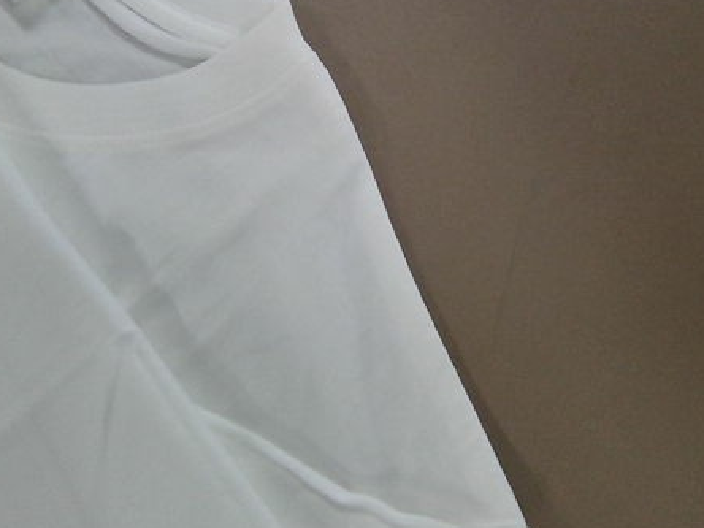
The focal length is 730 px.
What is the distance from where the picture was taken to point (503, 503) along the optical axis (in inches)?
9.56

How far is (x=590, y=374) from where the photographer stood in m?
0.25

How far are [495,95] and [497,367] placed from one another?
9.7cm

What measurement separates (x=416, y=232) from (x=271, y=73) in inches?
3.02

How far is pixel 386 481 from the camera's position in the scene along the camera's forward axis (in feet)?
0.80

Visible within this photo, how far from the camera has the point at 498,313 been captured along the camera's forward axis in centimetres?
25.3

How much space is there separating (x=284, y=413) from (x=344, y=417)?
0.065 feet

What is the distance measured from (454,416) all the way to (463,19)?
0.470 ft

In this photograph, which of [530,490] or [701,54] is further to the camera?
[701,54]

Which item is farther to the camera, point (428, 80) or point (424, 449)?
point (428, 80)

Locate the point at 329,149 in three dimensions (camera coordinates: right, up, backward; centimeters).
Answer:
(-0.8, 4.0, -25.6)

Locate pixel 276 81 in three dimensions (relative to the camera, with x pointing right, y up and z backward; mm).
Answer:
(-27, 65, -259)

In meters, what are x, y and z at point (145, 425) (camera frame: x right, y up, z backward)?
(-0.068, -0.053, -0.247)

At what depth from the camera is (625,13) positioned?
0.880 feet

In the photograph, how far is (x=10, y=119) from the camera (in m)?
0.26

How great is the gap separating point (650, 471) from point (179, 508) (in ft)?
0.51

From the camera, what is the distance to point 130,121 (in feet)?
0.85

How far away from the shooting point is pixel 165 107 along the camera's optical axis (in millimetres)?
259

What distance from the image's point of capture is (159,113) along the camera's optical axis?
25.9 centimetres

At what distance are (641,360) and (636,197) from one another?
0.06 metres
